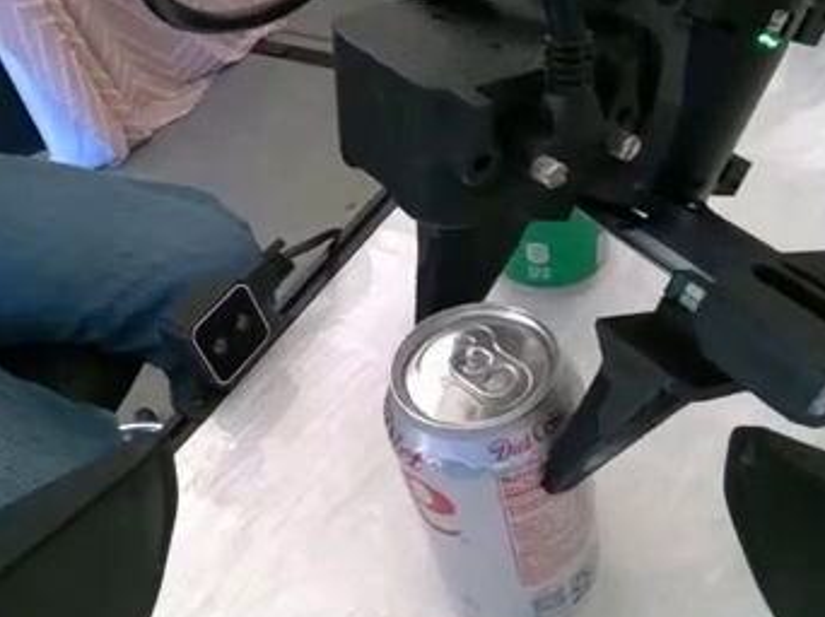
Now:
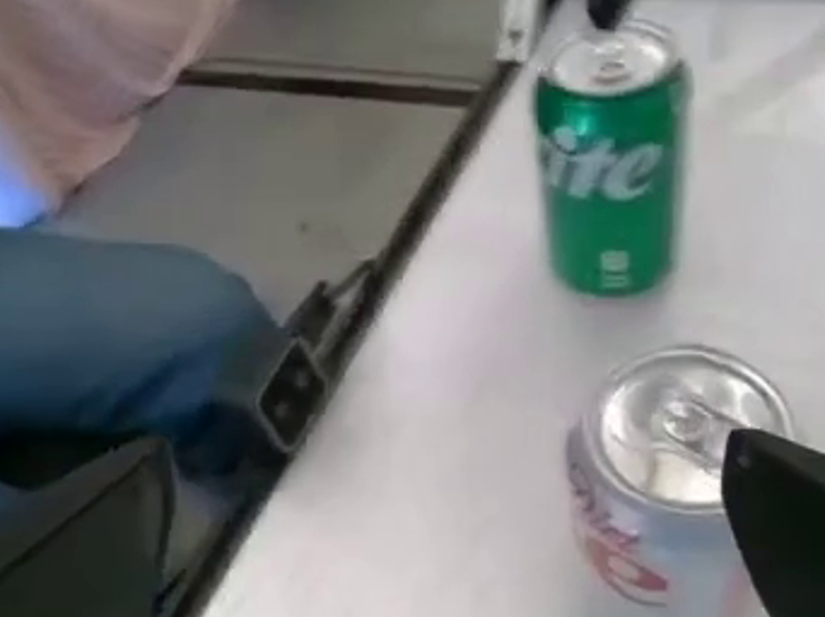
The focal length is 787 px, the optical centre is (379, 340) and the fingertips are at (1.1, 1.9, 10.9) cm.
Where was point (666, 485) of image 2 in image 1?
[447, 415]
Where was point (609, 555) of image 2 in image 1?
[410, 478]
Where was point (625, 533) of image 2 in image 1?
[410, 452]
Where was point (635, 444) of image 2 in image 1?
[434, 379]
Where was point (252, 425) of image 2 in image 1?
[189, 356]
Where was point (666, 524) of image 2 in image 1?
[443, 447]
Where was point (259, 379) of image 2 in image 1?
[198, 316]
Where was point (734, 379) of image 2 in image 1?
[527, 333]
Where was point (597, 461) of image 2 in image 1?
[400, 391]
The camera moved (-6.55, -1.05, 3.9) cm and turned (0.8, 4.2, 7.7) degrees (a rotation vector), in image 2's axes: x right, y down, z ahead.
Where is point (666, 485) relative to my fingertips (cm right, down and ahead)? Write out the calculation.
In image 1: (447, 415)
Lens distortion: small
Corrected for the turn = (447, 415) rotated by (-0.8, -4.2, -7.7) degrees = (400, 420)
Shift in x = 400 - 666 = -266 px
Pixels from centre = 400 - 379 = 21 px
Depth = (focal length · move right - pixels from centre · move ahead) / shift = (787 · (-6.55) - 21 · 3.9) / (-266) = (-5154.85 - 81.9) / (-266) = -5236.75 / (-266) = 19.7 cm
Right of the camera = (x - centre x) · depth / focal length = (666 - 379) · 19.7 / 787 = 7.2 cm
Down from the camera = (y - centre y) · depth / focal length = (485 - 340) · 19.7 / 787 = 3.6 cm
Offset = (right, down, depth) - fingertips = (7.2, 3.6, 19.7) - (1.1, 1.9, 10.9) = (6.1, 1.7, 8.8) cm
If I closed now, would that point be between the fingertips? no
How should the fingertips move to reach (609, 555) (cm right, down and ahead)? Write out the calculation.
In image 1: (410, 478)
Lens distortion: small
Corrected for the turn = (410, 478) rotated by (-0.8, -4.2, -7.7) degrees = (371, 488)
Shift in x = 371 - 609 = -238 px
Pixels from centre = 371 - 379 = -8 px
Depth = (focal length · move right - pixels from centre · move ahead) / shift = (787 · (-6.55) - (-8) · 3.9) / (-238) = (-5154.85 - (-31.2)) / (-238) = -5123.65 / (-238) = 21.5 cm
Right of the camera = (x - centre x) · depth / focal length = (609 - 379) · 21.5 / 787 = 6.3 cm
Down from the camera = (y - centre y) · depth / focal length = (555 - 340) · 21.5 / 787 = 5.9 cm
Offset = (right, down, depth) - fingertips = (6.3, 5.9, 21.5) - (1.1, 1.9, 10.9) = (5.2, 4.0, 10.6) cm
If I closed now, would that point be between the fingertips? no
